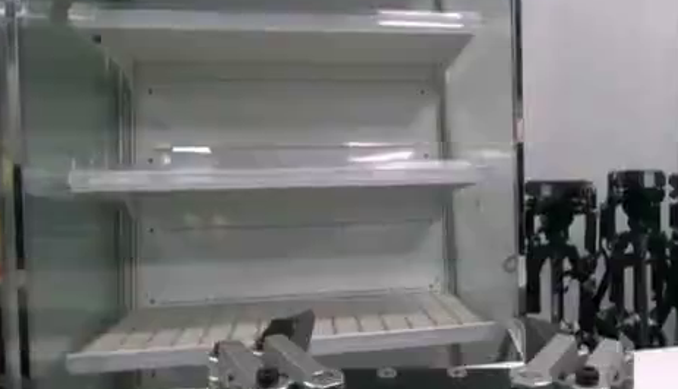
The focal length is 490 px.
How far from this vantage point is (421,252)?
1434 mm

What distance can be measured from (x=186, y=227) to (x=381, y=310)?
1.937ft

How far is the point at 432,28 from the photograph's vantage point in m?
1.08

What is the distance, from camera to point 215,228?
4.582ft

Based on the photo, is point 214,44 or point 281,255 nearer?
point 214,44

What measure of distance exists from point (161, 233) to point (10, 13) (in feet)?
2.13

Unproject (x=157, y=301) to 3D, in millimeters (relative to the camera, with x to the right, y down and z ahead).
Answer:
(-500, 299, 1381)

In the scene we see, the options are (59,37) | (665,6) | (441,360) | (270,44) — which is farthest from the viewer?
(665,6)

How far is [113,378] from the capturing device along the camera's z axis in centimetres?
130.6

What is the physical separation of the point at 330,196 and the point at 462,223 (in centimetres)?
38.6

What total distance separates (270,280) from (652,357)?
991 mm

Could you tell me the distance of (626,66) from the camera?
1723 mm

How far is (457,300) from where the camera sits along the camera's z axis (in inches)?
51.81

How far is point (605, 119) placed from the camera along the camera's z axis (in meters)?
1.72

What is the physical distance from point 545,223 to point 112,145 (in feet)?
3.83

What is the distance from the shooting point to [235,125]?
1.42 meters

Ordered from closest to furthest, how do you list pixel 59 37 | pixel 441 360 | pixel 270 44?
pixel 59 37, pixel 270 44, pixel 441 360

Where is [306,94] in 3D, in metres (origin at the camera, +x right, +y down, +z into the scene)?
(-0.091, -0.294, 1.443)

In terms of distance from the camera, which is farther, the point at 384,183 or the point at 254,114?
the point at 254,114

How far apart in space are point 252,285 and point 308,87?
599 mm

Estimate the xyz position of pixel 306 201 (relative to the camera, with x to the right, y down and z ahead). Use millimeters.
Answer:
(-90, 20, 1415)

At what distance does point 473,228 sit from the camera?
1236 millimetres

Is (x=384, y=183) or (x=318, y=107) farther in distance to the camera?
(x=318, y=107)
